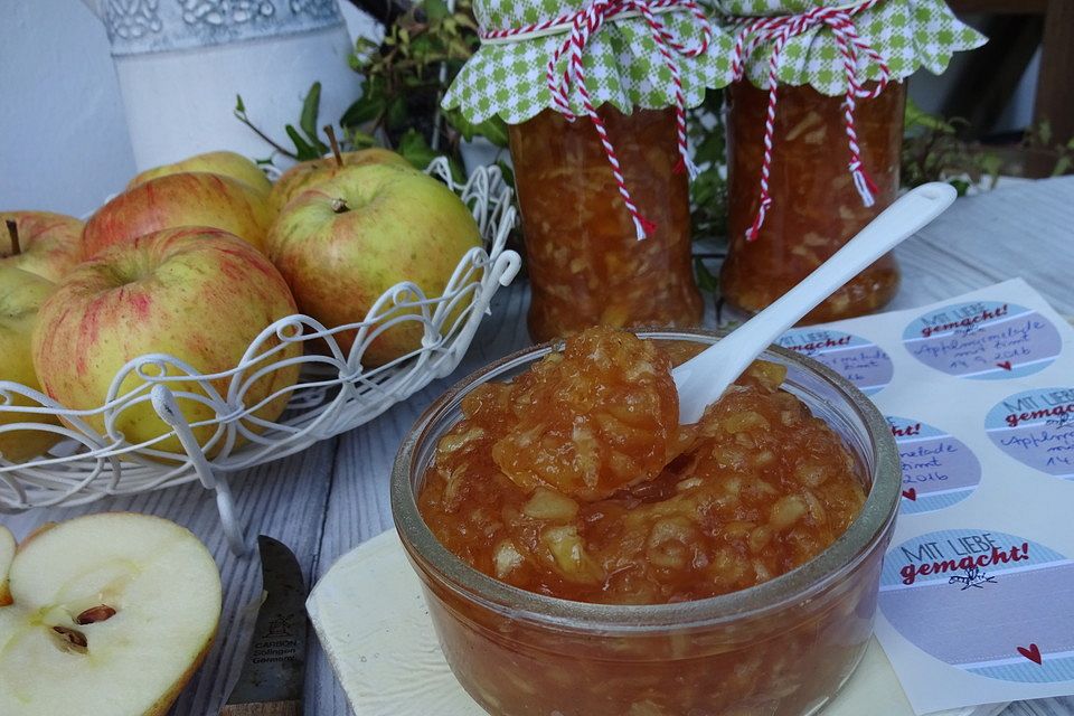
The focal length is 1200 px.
Between the glass jar rim and the glass jar of apple jam at (808, 195), the one closer to the camera is the glass jar rim.
Of the white plastic spoon and the round sticker label at (983, 340), the one nearer the lens is the white plastic spoon.
As the crow flies, the red and yellow apple at (169, 319) to the white plastic spoon at (803, 299) is 17.1 cm.
Pixel (600, 78) appears at a camera distance of 34.4 cm.
Pixel (1013, 455) lies at roughly 31.8 cm from the camera.
